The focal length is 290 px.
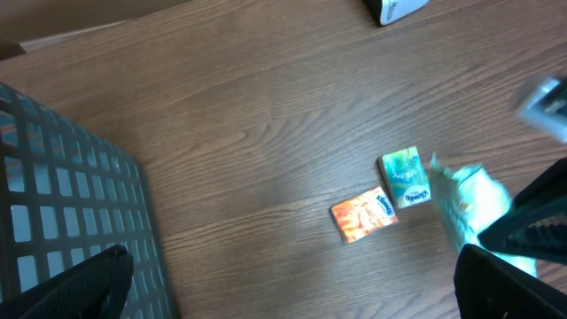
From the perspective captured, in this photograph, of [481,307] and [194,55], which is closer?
[481,307]

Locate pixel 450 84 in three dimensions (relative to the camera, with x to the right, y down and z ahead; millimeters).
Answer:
(246, -112, 424)

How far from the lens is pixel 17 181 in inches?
7.82

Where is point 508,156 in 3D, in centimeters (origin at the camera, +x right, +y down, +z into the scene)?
(31.3, -0.5, 39.9)

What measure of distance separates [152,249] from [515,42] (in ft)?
1.803

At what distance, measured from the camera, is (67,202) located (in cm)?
24.4

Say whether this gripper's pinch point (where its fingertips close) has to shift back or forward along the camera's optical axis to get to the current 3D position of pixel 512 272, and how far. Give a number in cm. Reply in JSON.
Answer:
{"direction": "back", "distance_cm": 2.5}

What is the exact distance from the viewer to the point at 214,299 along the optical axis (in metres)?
0.406

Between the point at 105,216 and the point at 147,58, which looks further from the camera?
the point at 147,58

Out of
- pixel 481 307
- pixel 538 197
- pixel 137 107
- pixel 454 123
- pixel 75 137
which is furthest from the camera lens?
pixel 137 107

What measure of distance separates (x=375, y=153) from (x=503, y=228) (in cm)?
21.5

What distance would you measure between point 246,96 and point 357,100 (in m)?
0.171

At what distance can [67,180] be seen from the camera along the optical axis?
0.253m

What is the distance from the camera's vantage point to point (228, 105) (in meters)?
0.453

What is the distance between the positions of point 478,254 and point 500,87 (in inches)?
17.59

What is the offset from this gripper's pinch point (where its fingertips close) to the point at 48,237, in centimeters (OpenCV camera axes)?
(-17.5, 2.4, 11.6)

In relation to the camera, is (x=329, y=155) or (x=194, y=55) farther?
(x=194, y=55)

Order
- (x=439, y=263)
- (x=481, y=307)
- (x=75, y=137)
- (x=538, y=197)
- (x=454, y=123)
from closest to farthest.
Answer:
(x=481, y=307) < (x=538, y=197) < (x=75, y=137) < (x=439, y=263) < (x=454, y=123)

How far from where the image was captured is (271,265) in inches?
15.99

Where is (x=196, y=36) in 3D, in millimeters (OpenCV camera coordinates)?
(-148, -207, 479)

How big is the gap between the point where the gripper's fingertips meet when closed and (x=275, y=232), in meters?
0.326

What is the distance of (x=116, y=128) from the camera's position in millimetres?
466

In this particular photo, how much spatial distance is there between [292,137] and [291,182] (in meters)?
0.067

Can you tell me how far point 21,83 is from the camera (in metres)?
0.498

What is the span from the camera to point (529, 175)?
1.286ft

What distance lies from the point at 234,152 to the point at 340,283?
24.2 centimetres

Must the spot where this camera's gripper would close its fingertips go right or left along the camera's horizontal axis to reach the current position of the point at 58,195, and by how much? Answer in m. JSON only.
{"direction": "left", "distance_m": 0.186}
